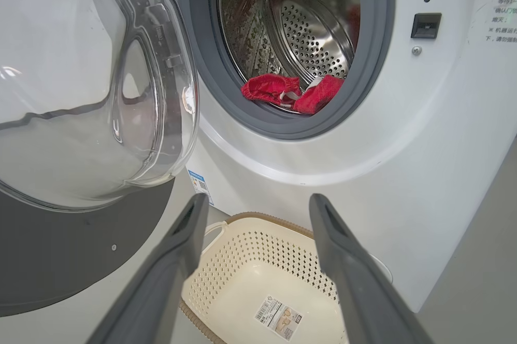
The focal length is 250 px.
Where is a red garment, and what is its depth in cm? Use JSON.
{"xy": [320, 93], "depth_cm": 41.4}
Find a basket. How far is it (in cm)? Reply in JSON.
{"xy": [258, 292], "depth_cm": 51.5}
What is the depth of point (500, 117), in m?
0.217
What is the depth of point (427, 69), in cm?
24.8
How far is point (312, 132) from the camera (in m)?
0.383
